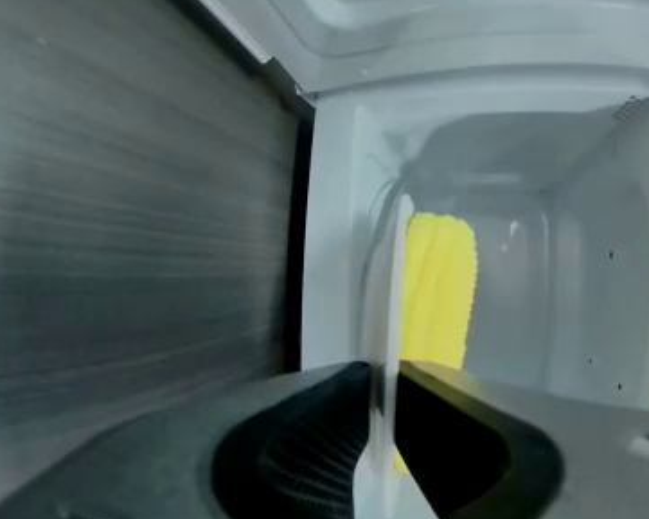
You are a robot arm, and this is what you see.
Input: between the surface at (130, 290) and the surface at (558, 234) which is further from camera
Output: the surface at (558, 234)
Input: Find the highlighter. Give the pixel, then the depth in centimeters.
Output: I can't spot any highlighter.
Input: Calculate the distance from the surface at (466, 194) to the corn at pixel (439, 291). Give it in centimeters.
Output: 26.2 centimetres
